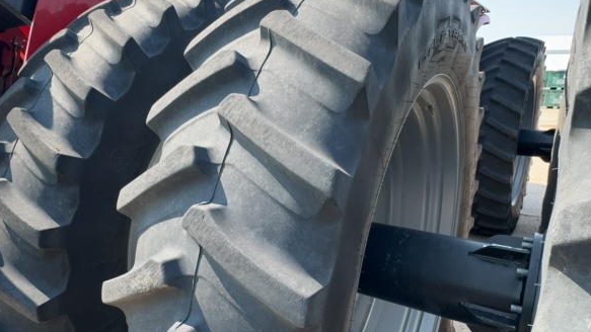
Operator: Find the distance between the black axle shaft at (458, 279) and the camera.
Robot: 138 cm
